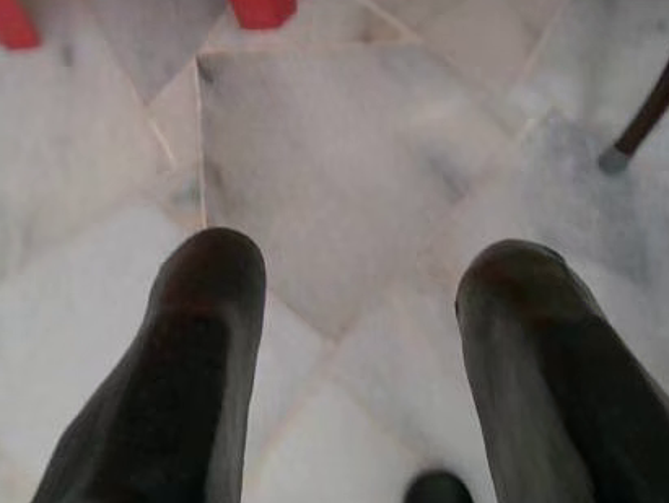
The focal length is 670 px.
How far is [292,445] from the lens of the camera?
0.629 metres

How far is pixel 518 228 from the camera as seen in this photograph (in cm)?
66.7

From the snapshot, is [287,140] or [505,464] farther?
[287,140]

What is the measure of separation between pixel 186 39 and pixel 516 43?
363mm

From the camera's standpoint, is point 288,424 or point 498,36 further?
point 498,36

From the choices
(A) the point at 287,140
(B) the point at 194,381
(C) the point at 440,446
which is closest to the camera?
(B) the point at 194,381

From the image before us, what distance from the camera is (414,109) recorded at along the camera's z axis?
70.4cm

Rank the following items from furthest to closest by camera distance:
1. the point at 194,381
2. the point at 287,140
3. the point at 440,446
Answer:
the point at 287,140 > the point at 440,446 > the point at 194,381

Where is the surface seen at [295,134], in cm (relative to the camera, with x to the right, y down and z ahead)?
(-4.2, -12.5, 70.2)

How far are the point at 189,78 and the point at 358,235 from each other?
10.13 inches

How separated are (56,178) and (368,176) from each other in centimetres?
33.6

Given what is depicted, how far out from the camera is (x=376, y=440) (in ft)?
2.062

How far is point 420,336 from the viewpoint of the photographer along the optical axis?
0.648m

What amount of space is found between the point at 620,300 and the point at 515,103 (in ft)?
0.750

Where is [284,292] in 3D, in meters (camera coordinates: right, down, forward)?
(-0.051, 0.041, 0.662)

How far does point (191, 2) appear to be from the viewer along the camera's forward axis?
2.429 feet

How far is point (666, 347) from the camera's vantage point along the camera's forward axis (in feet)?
2.101

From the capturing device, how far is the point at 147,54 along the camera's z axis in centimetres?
72.9

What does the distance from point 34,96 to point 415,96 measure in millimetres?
422

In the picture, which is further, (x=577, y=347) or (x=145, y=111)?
(x=145, y=111)

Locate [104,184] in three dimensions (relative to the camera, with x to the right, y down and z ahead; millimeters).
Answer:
(-245, -71, 697)

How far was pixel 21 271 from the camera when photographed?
680mm

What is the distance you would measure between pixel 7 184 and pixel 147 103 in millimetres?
175
